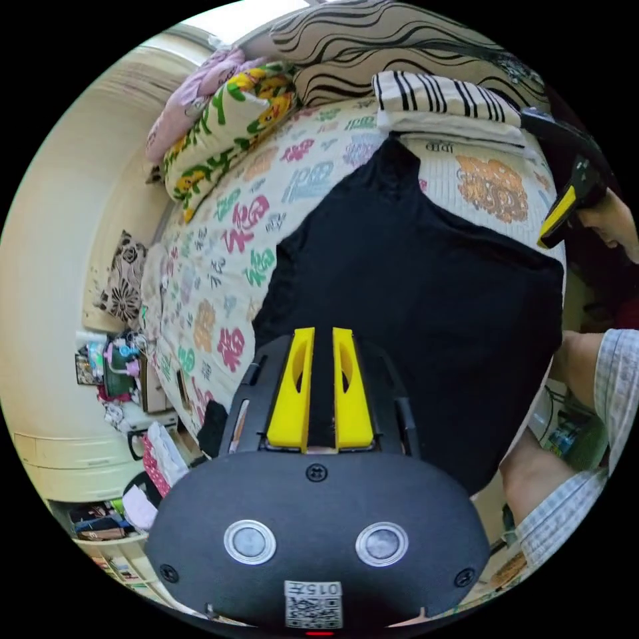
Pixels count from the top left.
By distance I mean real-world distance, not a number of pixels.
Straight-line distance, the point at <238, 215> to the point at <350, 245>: 18.5 inches.
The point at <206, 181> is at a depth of 26.8 inches.
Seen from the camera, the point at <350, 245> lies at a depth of 13.7 inches.
